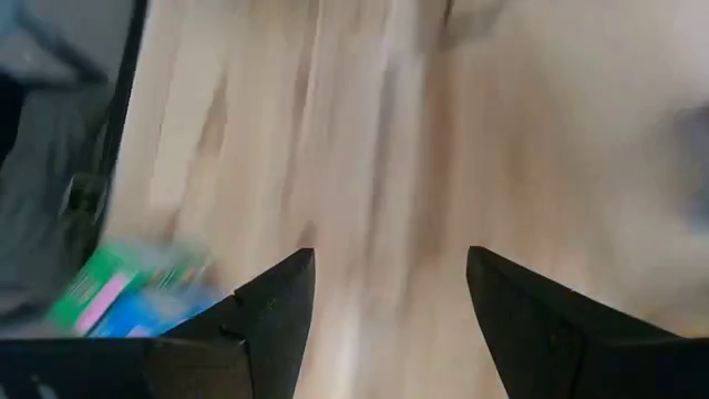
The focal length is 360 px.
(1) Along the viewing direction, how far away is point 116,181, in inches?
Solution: 17.1 in
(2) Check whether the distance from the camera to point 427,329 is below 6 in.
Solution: no
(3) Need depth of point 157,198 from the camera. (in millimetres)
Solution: 426 mm
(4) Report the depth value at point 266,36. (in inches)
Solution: 17.4 in
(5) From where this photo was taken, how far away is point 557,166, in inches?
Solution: 15.1 in
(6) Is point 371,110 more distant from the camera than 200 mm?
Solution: yes
